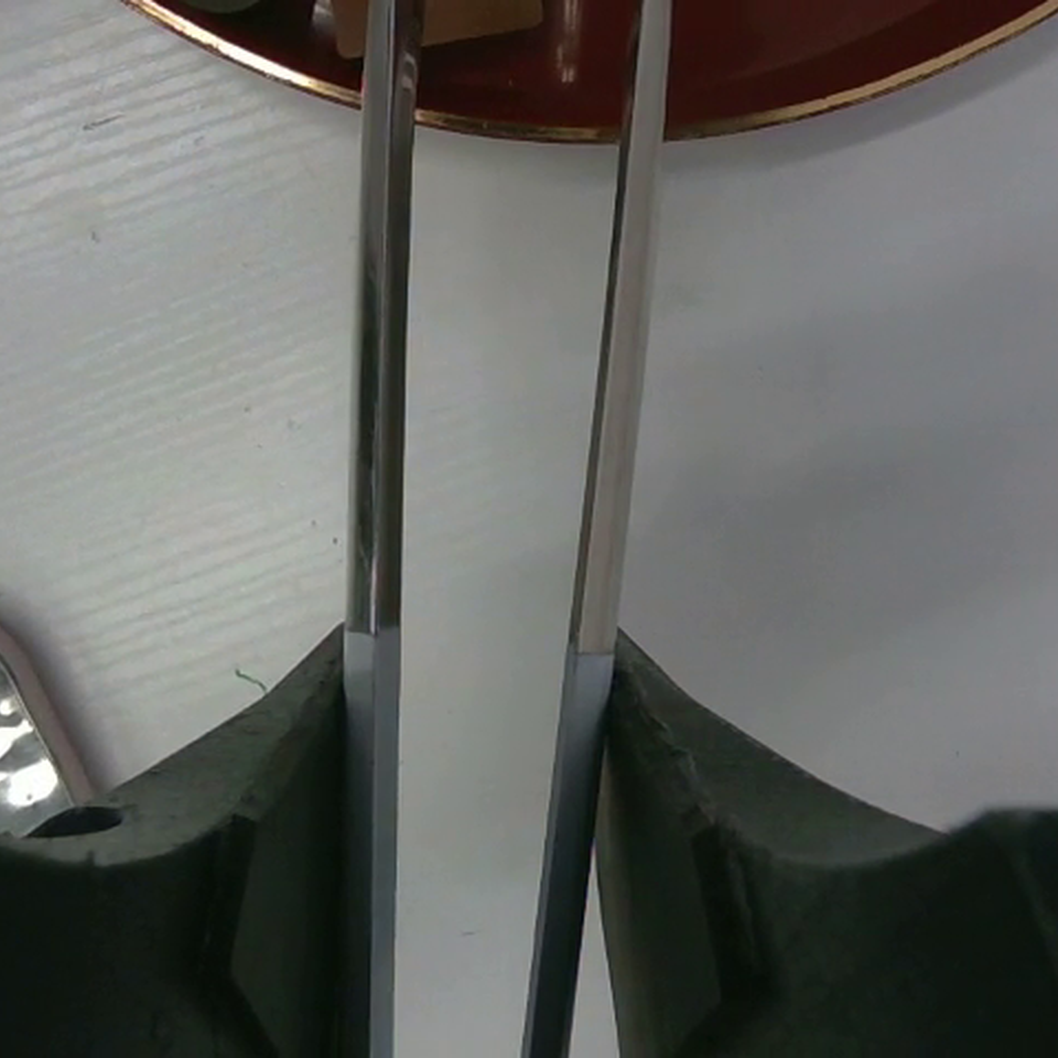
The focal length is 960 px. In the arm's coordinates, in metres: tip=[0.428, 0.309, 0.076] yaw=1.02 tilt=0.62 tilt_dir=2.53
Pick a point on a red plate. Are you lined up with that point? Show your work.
Red plate: pixel (781, 60)
Spot straight below the gripper: (466, 530)
Offset right in the picture ≈ 0.060 m
Offset up in the picture ≈ 0.094 m
Picture right, in the arm's axes = (cos(yaw), sin(yaw)) = (cos(1.02), sin(1.02)) = (0.523, 0.852)
Picture up, in the arm's axes = (-sin(yaw), cos(yaw)) = (-0.852, 0.523)
Move = offset right · picture right + offset up · picture up = 0.060 · (0.523, 0.852) + 0.094 · (-0.852, 0.523) = (-0.049, 0.100) m
Target = tip + move = (0.428, 0.309) + (-0.049, 0.100) = (0.379, 0.409) m
Distance to move = √((-0.049)² + 0.100²) = 0.111 m
Lined up (within 0.02 m)? 0.111 ≥ 0.02, so no
